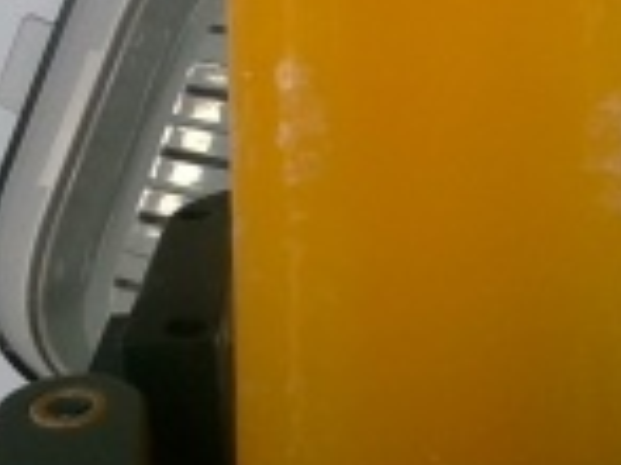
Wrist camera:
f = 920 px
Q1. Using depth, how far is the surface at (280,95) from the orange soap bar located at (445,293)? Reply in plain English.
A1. Roughly 21 mm.

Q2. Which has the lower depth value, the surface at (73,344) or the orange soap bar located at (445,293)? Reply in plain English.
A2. That would be the orange soap bar located at (445,293).

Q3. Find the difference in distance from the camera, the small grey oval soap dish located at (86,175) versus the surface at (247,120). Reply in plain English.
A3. Roughly 136 mm.

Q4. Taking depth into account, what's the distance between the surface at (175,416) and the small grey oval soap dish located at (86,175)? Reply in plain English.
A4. Around 138 mm.

